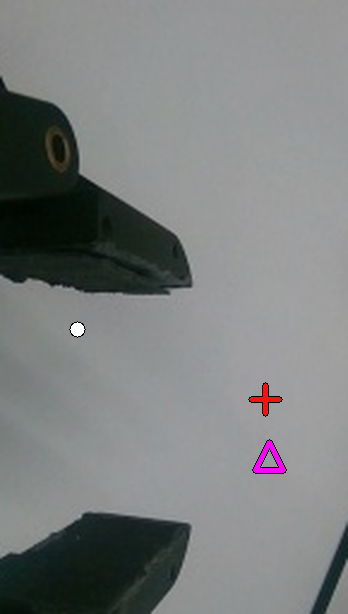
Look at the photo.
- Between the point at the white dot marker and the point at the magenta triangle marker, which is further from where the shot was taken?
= point at the magenta triangle marker
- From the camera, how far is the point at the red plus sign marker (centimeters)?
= 23.8
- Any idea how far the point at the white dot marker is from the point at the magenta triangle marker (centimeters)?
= 11.5
